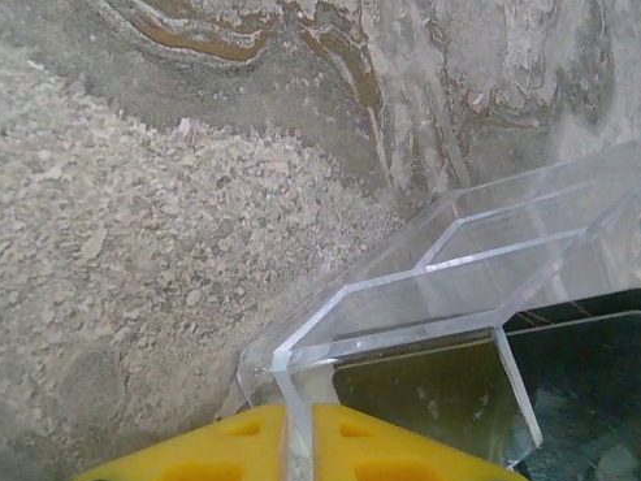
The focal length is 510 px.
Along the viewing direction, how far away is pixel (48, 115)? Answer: I'd say 80 mm.
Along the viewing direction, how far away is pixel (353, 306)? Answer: I'd say 108 mm.
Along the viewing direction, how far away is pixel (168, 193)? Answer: I'd say 94 mm.
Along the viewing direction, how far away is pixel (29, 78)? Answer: I'd say 79 mm.
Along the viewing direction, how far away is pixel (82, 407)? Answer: I'd say 78 mm.
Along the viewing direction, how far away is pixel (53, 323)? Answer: I'd say 76 mm.
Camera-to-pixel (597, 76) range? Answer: It's about 288 mm away.
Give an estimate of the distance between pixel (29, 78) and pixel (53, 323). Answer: The distance is about 39 mm.
